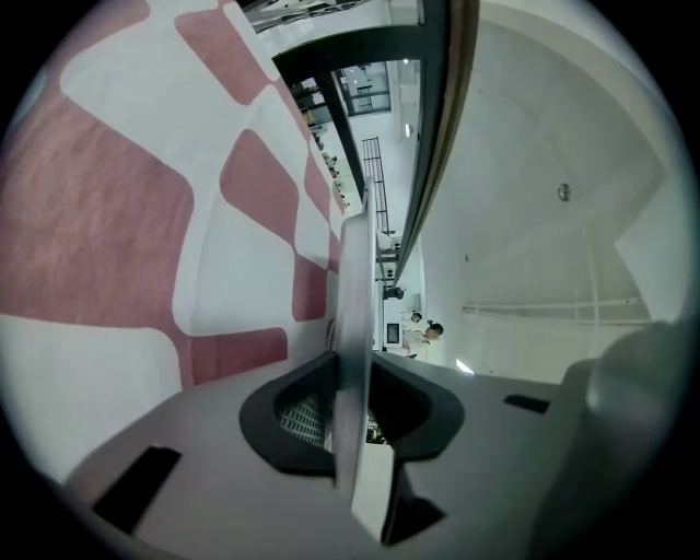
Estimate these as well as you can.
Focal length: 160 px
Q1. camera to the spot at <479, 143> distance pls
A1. Approximately 274.9 cm.

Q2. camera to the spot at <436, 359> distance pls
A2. Approximately 477.0 cm.

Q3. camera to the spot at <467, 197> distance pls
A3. Approximately 405.8 cm.

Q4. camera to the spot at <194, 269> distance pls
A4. Approximately 6.7 cm.

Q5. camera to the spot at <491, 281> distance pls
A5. Approximately 335.7 cm.

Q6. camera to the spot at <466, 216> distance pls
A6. Approximately 431.7 cm.

